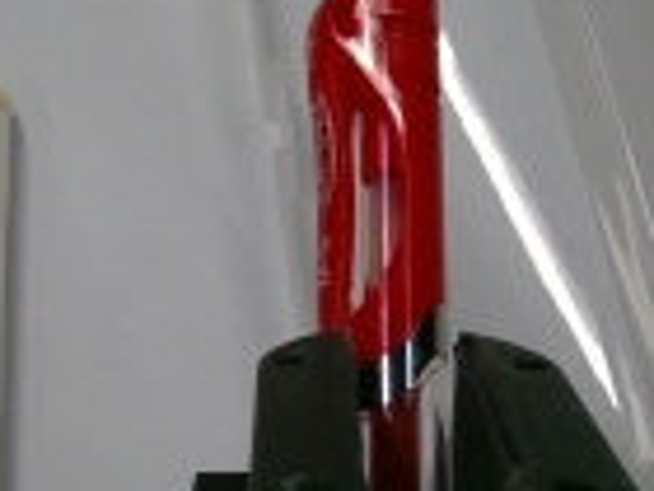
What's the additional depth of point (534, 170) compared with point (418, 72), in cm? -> 13.3 cm.
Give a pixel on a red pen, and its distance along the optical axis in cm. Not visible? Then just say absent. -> (380, 180), 9.2 cm
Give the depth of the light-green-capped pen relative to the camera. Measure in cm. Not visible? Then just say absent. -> absent
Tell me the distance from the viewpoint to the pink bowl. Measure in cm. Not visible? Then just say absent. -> absent
